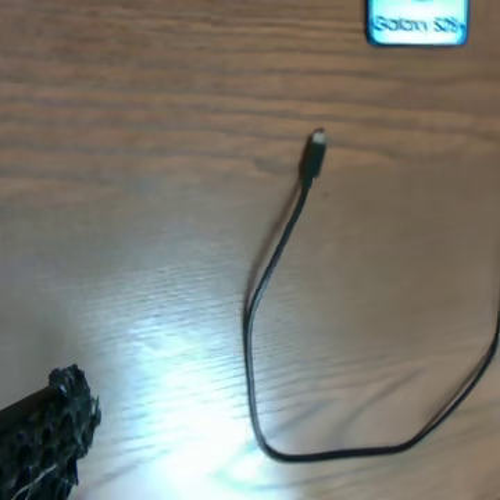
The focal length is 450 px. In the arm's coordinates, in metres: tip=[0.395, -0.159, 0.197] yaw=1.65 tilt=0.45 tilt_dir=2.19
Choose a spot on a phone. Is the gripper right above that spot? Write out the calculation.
Phone: pixel (409, 22)
Where the gripper would land: (175, 233)
Offset right in the image: about 0.149 m
Offset up in the image: about 0.132 m
Image right, in the arm's axes = (cos(yaw), sin(yaw)) = (cos(1.65), sin(1.65)) = (-0.079, 0.997)
Image up, in the arm's axes = (-sin(yaw), cos(yaw)) = (-0.997, -0.079)
Move = offset right * image right + offset up * image up = 0.149 * (-0.079, 0.997) + 0.132 * (-0.997, -0.079) = (-0.143, 0.138) m
Target = tip + move = (0.395, -0.159) + (-0.143, 0.138) = (0.252, -0.021) m
Length of the move = sqrt((-0.143)^2 + 0.138^2) = 0.199 m
Lined up (within 0.02 m)? 0.199 >= 0.02, so no
